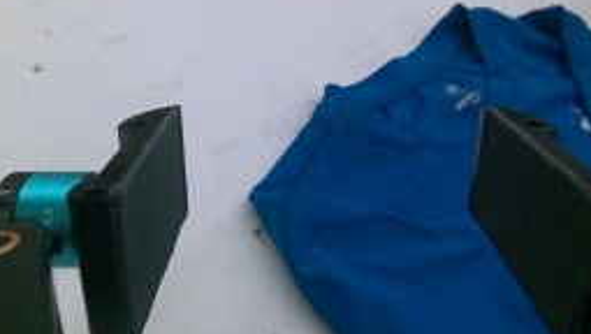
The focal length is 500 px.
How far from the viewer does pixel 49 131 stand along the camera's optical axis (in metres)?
0.234

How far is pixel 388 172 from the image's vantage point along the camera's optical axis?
237 mm

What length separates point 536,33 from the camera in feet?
1.063

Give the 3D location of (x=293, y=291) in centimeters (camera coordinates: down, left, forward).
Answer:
(4.7, 0.1, 19.5)

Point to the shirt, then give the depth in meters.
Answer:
(441, 242), 0.212 meters

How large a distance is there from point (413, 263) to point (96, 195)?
0.154 m

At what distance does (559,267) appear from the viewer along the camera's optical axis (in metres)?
0.082

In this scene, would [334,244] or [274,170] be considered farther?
[274,170]

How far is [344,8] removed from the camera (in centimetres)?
33.5

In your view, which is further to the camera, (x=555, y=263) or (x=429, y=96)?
(x=429, y=96)

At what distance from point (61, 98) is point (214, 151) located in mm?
85

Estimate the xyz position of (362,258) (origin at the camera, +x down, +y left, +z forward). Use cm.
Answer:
(3.5, -2.6, 19.9)

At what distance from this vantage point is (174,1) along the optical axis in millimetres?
319

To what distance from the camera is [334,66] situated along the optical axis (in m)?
0.291

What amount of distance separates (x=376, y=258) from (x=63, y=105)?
168mm

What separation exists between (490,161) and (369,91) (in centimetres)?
17.2

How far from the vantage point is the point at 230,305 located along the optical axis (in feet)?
0.617
